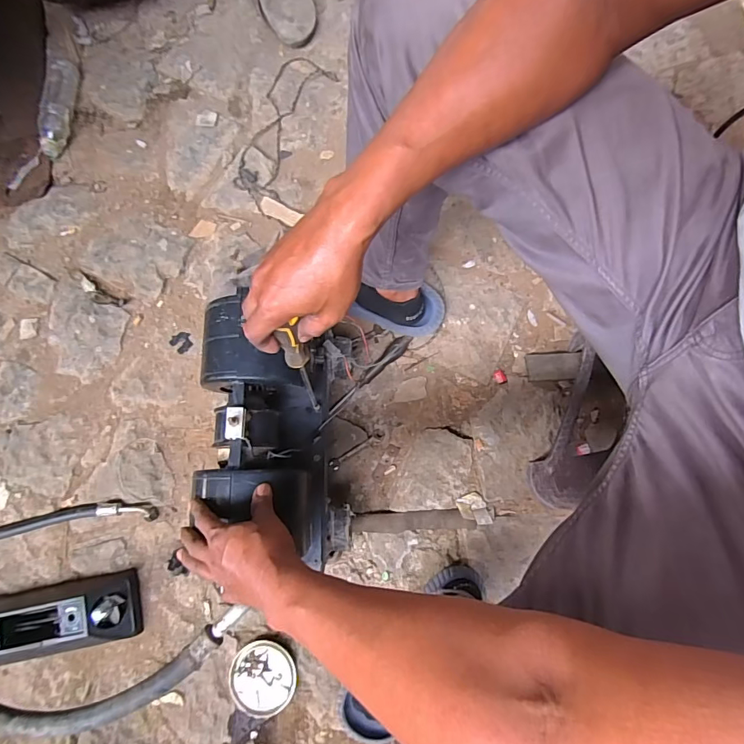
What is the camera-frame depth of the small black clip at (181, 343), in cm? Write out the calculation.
Edge pixels: (175, 349), (190, 334)
Actual size across the view ~ 4.0 cm
Apparent size = sqrt((190 - 175)**2 + (349 - 334)**2) = 21 px
Focal length ~ 450 px
Distance = focal length * actual size / apparent size = 450 * 4.0 / 21 = 85.7 cm
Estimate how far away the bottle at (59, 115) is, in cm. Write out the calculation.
Edge pixels: (66, 59), (50, 158)
Actual size across the view ~ 20.6 cm
Apparent size = sqrt((66 - 50)**2 + (158 - 59)**2) = 100 px
Distance = focal length * actual size / apparent size = 450 * 20.6 / 100 = 92.7 cm
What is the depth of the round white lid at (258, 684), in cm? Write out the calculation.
Edge pixels: (263, 639), (263, 719)
Actual size across the view ~ 13.0 cm
Apparent size = 719 - 639 = 80 px
Distance = focal length * actual size / apparent size = 450 * 13.0 / 80 = 73.1 cm
